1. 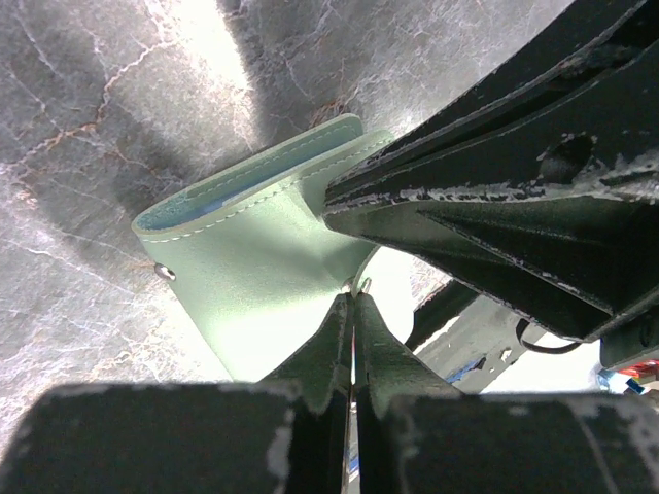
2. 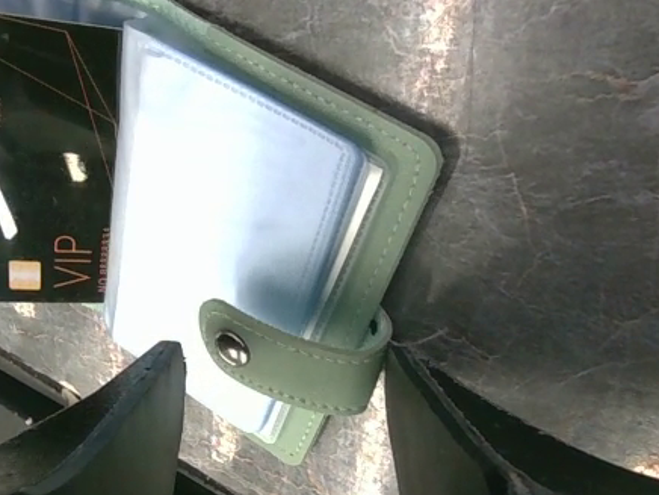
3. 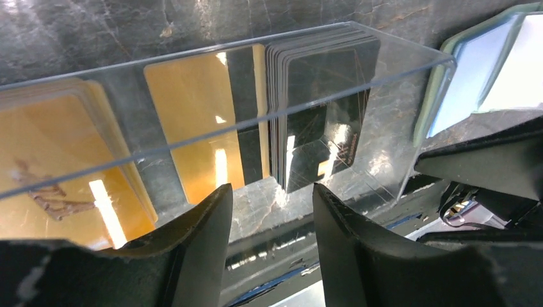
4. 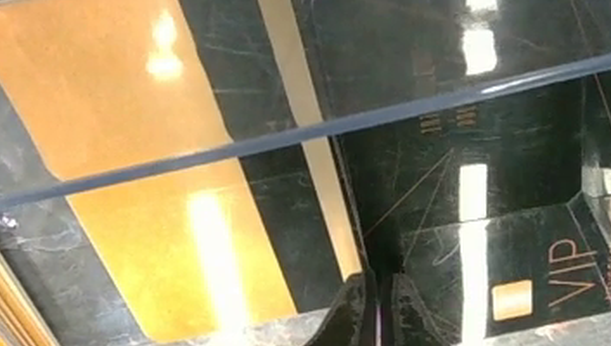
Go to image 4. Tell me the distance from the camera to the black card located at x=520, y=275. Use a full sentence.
The estimated depth of the black card located at x=520, y=275 from the camera is 0.148 m.
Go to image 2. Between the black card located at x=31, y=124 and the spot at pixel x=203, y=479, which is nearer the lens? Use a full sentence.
For the spot at pixel x=203, y=479 versus the black card located at x=31, y=124, closer to the camera is the black card located at x=31, y=124.
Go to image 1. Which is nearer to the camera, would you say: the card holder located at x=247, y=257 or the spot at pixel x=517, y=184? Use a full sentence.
When the card holder located at x=247, y=257 and the spot at pixel x=517, y=184 are compared by distance to the camera, the closer is the spot at pixel x=517, y=184.
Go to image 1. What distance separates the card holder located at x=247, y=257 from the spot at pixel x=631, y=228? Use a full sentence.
The segment joining the card holder located at x=247, y=257 and the spot at pixel x=631, y=228 has a length of 0.098 m.
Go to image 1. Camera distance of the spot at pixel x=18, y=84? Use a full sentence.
Relative to the camera, the spot at pixel x=18, y=84 sits at a depth of 0.097 m.
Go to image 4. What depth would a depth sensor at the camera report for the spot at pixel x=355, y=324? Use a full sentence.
Measured from the camera, the spot at pixel x=355, y=324 is 0.112 m away.
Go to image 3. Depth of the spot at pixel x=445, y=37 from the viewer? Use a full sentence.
The camera sees the spot at pixel x=445, y=37 at a depth of 0.200 m.
